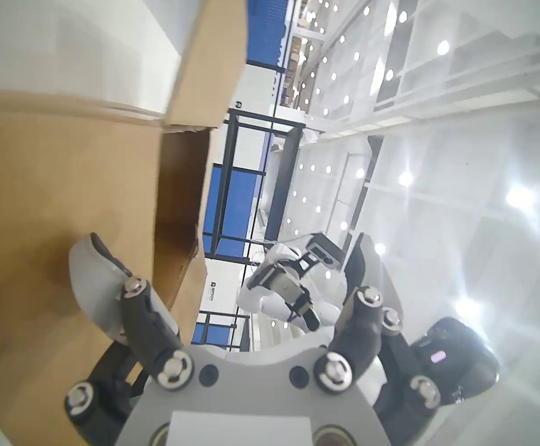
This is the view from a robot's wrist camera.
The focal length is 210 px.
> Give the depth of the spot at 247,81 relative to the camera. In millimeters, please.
The spot at 247,81 is at a depth of 2720 millimeters.
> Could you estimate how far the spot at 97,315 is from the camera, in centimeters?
Measured from the camera, the spot at 97,315 is 7.5 centimeters away.
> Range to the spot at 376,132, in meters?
The spot at 376,132 appears at a camera distance of 5.332 meters.
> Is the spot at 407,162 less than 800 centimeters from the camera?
Yes
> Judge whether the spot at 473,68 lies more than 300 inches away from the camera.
No
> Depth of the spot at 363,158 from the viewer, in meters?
The depth of the spot at 363,158 is 5.523 meters.
